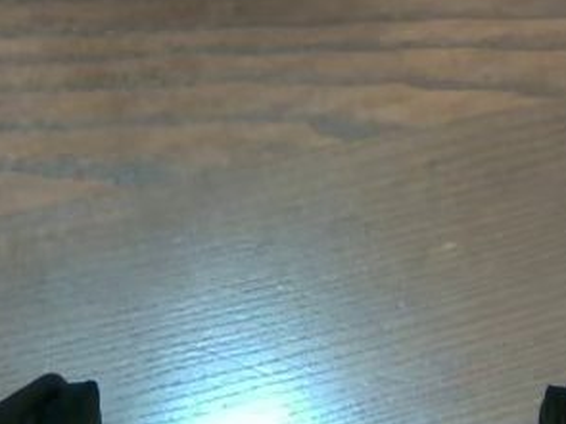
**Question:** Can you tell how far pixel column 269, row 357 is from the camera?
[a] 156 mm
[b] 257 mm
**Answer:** b

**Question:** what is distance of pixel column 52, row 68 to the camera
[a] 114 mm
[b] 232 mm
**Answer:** b

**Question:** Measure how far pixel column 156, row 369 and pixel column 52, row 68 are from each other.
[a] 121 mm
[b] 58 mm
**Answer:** a

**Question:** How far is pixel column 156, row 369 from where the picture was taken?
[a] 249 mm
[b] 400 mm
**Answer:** a

